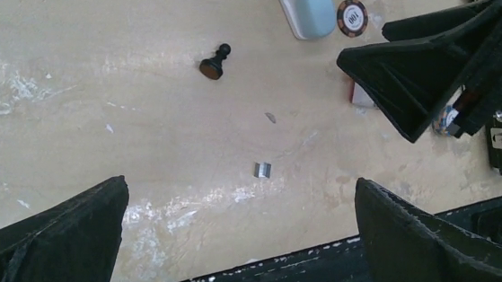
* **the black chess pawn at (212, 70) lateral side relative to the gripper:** left
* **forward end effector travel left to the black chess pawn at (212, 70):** 17 centimeters
